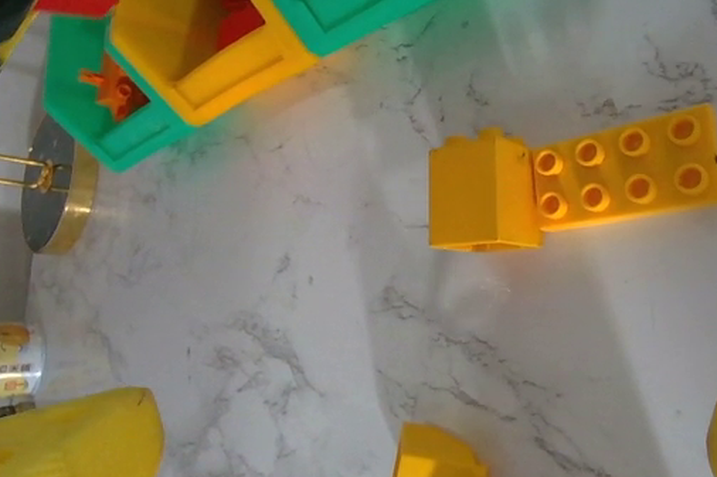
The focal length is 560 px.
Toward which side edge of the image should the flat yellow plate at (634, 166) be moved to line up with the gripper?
Left.
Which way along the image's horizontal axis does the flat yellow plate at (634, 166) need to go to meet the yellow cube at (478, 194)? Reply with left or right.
Left.
